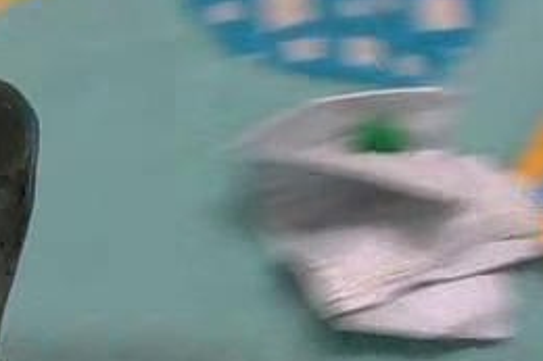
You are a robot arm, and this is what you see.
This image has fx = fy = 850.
Q1. In the real world, how wide is the crumpled wrapper (mm)? Leave out the unit.
A1. 94

Q2. Tell me the distance from the camera to the crumpled wrapper. I need it in mm. Leave out the unit.
A2. 255

